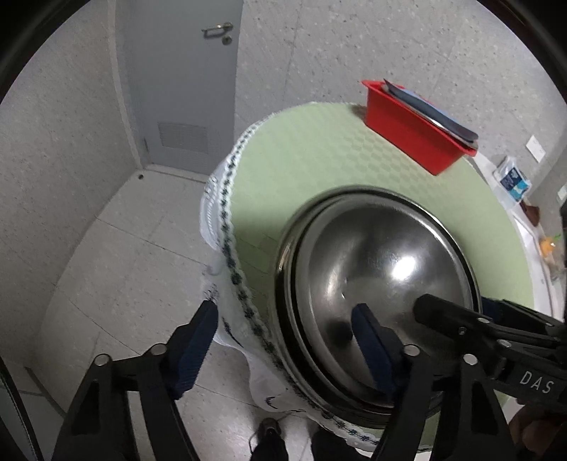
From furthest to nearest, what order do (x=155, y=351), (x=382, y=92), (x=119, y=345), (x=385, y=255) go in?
1. (x=119, y=345)
2. (x=382, y=92)
3. (x=385, y=255)
4. (x=155, y=351)

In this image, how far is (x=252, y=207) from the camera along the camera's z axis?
20.7 centimetres

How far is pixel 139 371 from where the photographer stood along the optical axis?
6.3 cm

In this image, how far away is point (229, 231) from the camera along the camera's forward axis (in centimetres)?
18.4

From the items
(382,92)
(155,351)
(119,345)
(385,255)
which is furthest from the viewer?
(119,345)

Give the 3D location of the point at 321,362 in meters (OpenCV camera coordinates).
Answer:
(0.018, 0.060, 0.098)

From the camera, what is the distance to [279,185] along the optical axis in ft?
0.76

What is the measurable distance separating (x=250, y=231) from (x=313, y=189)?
0.09m

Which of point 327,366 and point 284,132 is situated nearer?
point 327,366

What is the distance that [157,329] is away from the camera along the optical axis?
35.51 inches

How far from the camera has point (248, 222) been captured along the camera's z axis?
0.20 metres

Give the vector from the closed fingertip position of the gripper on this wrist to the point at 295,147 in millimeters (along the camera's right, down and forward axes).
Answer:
(14, -159, 143)

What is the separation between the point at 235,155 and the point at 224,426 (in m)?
1.01

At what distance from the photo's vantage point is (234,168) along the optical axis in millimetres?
230

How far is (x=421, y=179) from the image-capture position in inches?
11.70

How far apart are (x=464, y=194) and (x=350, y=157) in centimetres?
25.7

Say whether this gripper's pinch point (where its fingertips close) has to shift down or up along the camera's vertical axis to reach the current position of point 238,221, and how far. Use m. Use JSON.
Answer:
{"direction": "up", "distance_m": 0.053}

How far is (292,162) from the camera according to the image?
0.837 feet

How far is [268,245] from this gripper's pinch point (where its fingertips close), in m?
0.07

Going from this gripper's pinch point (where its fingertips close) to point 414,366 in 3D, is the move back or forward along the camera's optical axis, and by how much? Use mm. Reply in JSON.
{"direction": "back", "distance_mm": 70}

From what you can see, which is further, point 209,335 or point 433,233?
point 433,233

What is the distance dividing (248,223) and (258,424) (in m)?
0.96

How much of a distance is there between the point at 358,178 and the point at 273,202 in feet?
0.40

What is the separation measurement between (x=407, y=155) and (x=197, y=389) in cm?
107.1

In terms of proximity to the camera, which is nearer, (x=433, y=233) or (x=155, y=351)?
(x=155, y=351)

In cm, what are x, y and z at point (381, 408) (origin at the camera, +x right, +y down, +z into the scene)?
(4.8, 8.3, 7.9)

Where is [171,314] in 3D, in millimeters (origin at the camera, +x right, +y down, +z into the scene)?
(-567, 363, 961)
